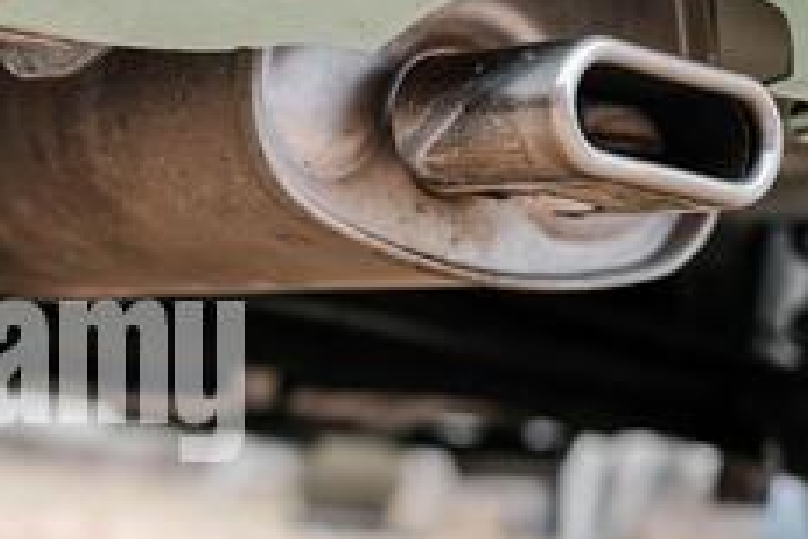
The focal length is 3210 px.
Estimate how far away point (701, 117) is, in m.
1.237
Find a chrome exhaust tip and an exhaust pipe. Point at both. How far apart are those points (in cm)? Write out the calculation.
Chrome exhaust tip: at (589, 127), depth ≈ 126.0 cm
Exhaust pipe: at (341, 155), depth ≈ 120.8 cm
Difference across the image ≈ 10.3 cm
Depth difference = 126.0 − 120.8 = 5.2 cm
Total distance = √(difference across the image² + depth difference²) = √(10.3² + 5.2²) = 11.5 cm
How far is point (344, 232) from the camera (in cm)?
121.1
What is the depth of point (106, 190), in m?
1.283
